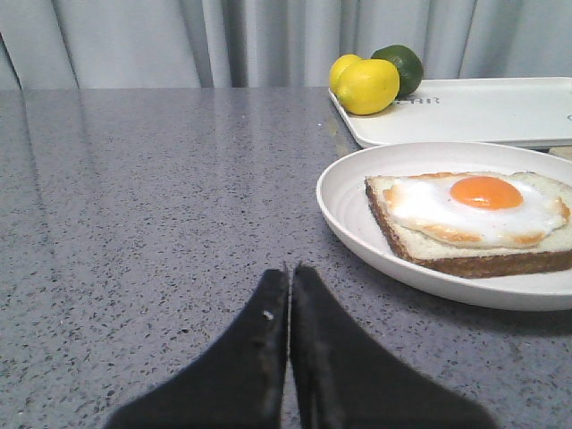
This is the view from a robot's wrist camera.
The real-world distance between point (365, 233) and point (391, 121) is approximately 26.3 cm.
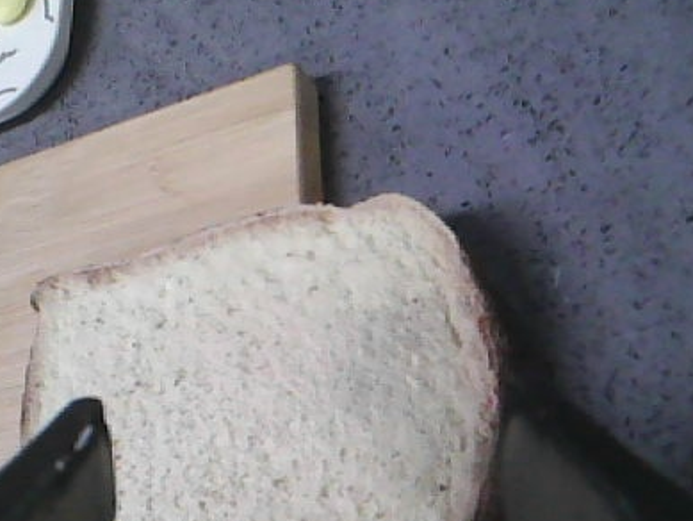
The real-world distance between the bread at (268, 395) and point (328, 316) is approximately 2.4 cm.
